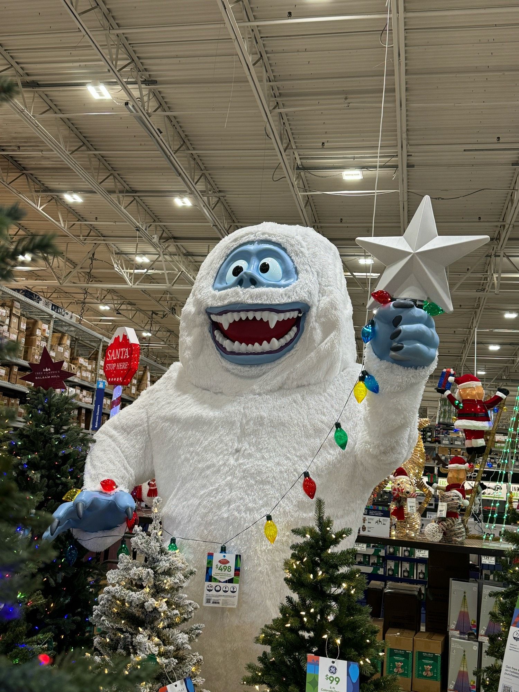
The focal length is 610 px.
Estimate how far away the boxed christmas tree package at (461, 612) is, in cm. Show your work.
Opposite edges: (464, 580), (461, 636)
Real span ≈ 27.8 cm
Span in the image = √((464 - 461)² + (636 - 580)²) = 56 px
Distance from the camera = focal length × real span / span in the image = 610 × 27.8 / 56 = 302.8 cm
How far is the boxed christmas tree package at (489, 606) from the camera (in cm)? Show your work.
Opposite edges: (493, 585), (485, 642)
Real span ≈ 27.9 cm
Span in the image = √((493 - 485)² + (642 - 585)²) = 58 px
Distance from the camera = focal length × real span / span in the image = 610 × 27.9 / 58 = 293.4 cm
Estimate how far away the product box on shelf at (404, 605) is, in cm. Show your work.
Opposite edges: (402, 583), (402, 629)
Real span ≈ 25.6 cm
Span in the image = 629 - 583 = 46 px
Distance from the camera = focal length × real span / span in the image = 610 × 25.6 / 46 = 339.5 cm
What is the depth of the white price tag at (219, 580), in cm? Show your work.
Opposite edges: (224, 546), (220, 606)
Real span ≈ 20.4 cm
Span in the image = √((224 - 220)² + (606 - 546)²) = 60 px
Distance from the camera = focal length × real span / span in the image = 610 × 20.4 / 60 = 207.4 cm
